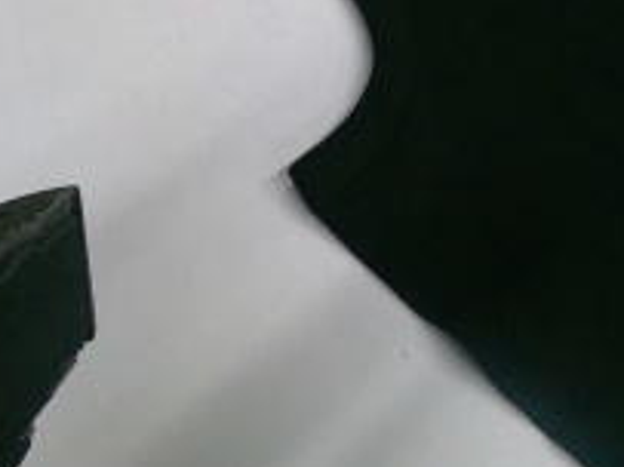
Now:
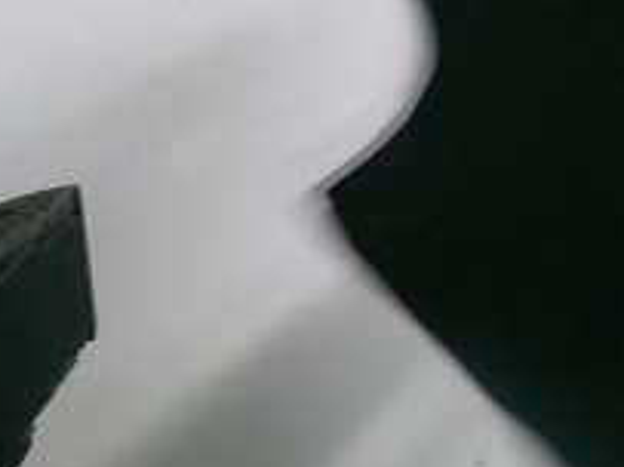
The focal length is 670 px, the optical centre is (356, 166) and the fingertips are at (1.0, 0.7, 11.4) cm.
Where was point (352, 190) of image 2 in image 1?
[305, 170]
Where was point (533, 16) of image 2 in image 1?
[450, 30]
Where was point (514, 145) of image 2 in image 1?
[431, 129]
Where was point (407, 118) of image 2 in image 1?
[348, 114]
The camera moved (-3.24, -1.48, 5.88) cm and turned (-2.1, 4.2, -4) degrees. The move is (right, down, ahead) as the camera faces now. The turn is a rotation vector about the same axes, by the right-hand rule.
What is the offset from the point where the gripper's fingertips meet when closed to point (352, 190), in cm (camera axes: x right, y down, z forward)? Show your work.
Same point in image 1: (305, 170)
Lens distortion: small
Without the rotation = (305, 170) rotated by (2.1, -4.2, 4) degrees = (256, 140)
Disparity in x = 256 - 352 = -96 px
Pixels from centre = 256 - 356 = -100 px
Depth = (focal length · move right - pixels from centre · move ahead) / disparity = (670 · (-3.24) - (-100) · 5.88) / (-96) = (-2170.8 - (-588)) / (-96) = -1582.8 / (-96) = 16.5 cm
Right of the camera = (x - centre x) · depth / focal length = (352 - 356) · 16.5 / 670 = -0.1 cm
Down from the camera = (y - centre y) · depth / focal length = (190 - 166) · 16.5 / 670 = 0.6 cm
From the fingertips = (right, down, depth) - fingertips = (-0.1, 0.6, 16.5) - (1.0, 0.7, 11.4) = (-1.1, -0.1, 5.1) cm
Would closing now pinch that exact spot? no
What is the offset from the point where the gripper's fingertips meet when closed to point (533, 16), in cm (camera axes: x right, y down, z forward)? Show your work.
Same point in image 1: (450, 30)
Lens distortion: small
Without the rotation = (450, 30) rotated by (2.1, -4.2, 4) degrees = (411, 11)
Disparity in x = 411 - 533 = -122 px
Pixels from centre = 411 - 356 = 55 px
Depth = (focal length · move right - pixels from centre · move ahead) / disparity = (670 · (-3.24) - 55 · 5.88) / (-122) = (-2170.8 - 323.4) / (-122) = -2494.2 / (-122) = 20.4 cm
Right of the camera = (x - centre x) · depth / focal length = (533 - 356) · 20.4 / 670 = 5.4 cm
Down from the camera = (y - centre y) · depth / focal length = (16 - 166) · 20.4 / 670 = -4.6 cm
From the fingertips = (right, down, depth) - fingertips = (5.4, -4.6, 20.4) - (1.0, 0.7, 11.4) = (4.4, -5.3, 9.0) cm
Would closing now pinch that exact spot? no
